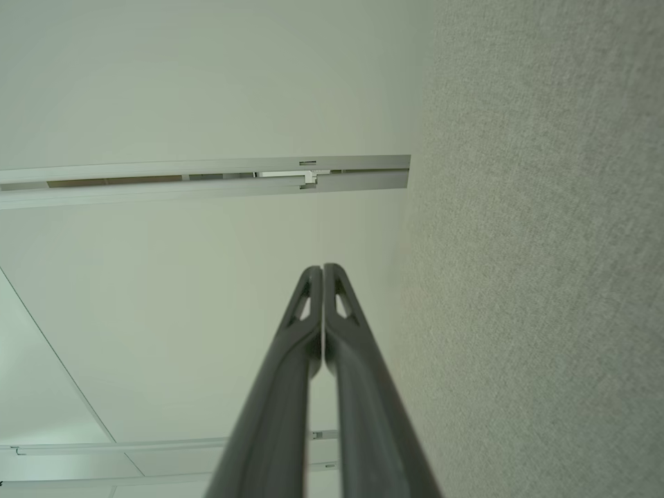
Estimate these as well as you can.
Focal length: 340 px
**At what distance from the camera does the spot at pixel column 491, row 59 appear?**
I'd say 9.0 inches.

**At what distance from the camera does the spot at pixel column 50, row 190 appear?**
I'd say 26.4 inches.

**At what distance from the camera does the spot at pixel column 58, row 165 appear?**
I'd say 26.4 inches.

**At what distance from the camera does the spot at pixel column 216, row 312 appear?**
I'd say 36.4 inches.

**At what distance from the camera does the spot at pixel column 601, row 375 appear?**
I'd say 6.3 inches.

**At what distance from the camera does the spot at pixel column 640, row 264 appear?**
I'd say 5.5 inches.

